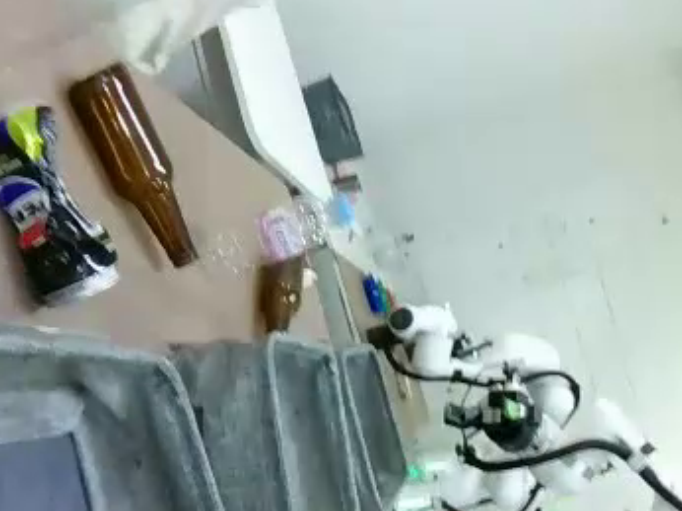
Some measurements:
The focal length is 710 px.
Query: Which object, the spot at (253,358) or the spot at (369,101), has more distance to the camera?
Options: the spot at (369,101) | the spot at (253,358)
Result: the spot at (369,101)
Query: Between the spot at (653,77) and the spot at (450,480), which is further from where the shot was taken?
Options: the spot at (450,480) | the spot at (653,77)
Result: the spot at (653,77)
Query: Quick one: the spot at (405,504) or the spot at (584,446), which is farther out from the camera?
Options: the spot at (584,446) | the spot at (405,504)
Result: the spot at (405,504)
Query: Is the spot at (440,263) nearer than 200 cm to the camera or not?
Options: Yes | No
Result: No
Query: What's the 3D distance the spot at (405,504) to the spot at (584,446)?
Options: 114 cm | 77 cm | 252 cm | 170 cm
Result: 114 cm
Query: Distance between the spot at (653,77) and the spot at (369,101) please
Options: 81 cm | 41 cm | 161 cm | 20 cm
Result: 161 cm
